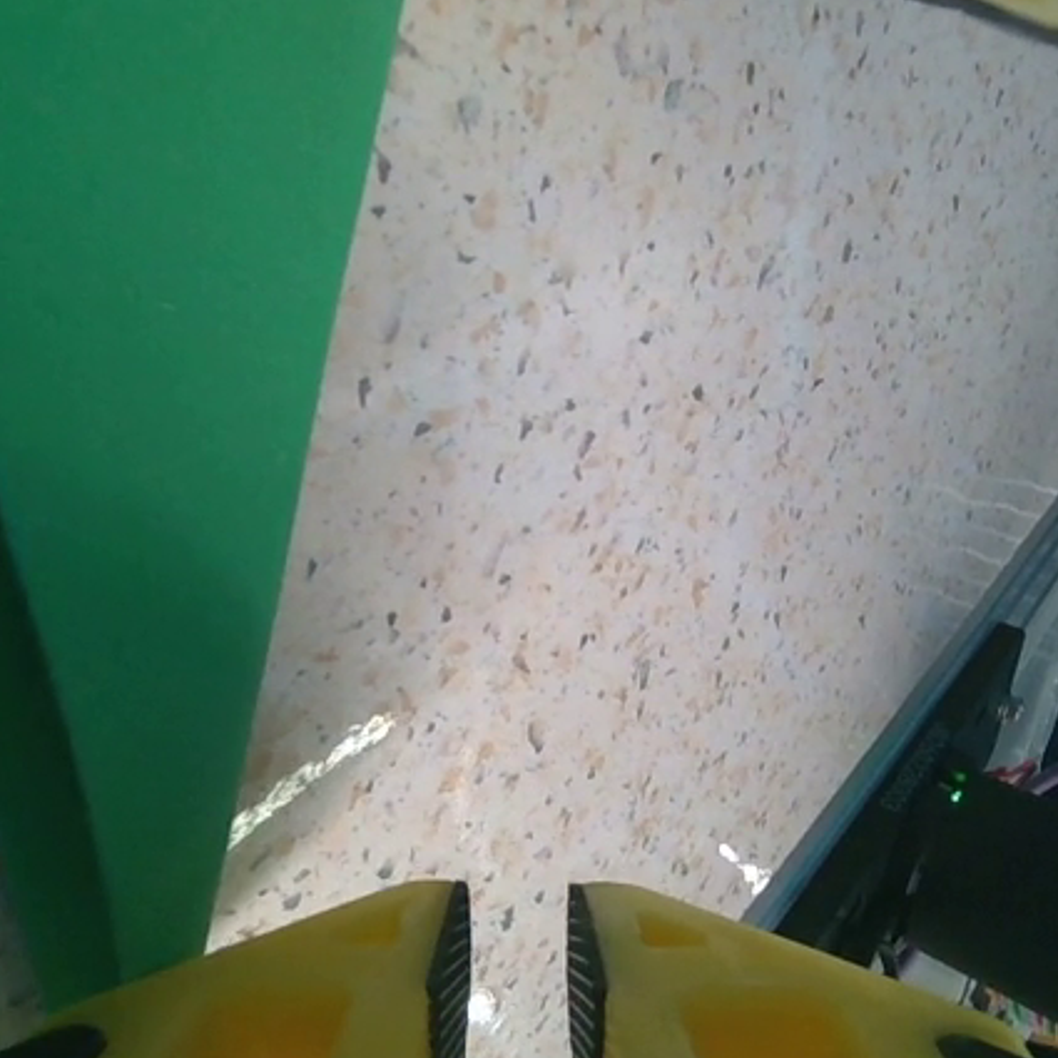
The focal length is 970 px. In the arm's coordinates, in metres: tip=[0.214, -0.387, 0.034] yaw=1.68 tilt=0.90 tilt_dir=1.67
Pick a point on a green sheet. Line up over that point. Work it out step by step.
Green sheet: pixel (120, 163)
Where the gripper would land: (352, 822)
Offset right in the picture ≈ -0.015 m
Offset up in the picture ≈ 0.068 m
Picture right, in the arm's axes = (cos(yaw), sin(yaw)) = (cos(1.68), sin(1.68)) = (-0.109, 0.994)
Picture up, in the arm's axes = (-sin(yaw), cos(yaw)) = (-0.994, -0.109)
Move = offset right × picture right + offset up × picture up = -0.015 × (-0.109, 0.994) + 0.068 × (-0.994, -0.109) = (-0.066, -0.022) m
New position = tip + move = (0.214, -0.387) + (-0.066, -0.022) = (0.148, -0.409) m
Length of the move = √((-0.066)² + (-0.022)²) = 0.070 m
Lined up to begin with (within 0.02 m)? 0.070 ≥ 0.02, so no
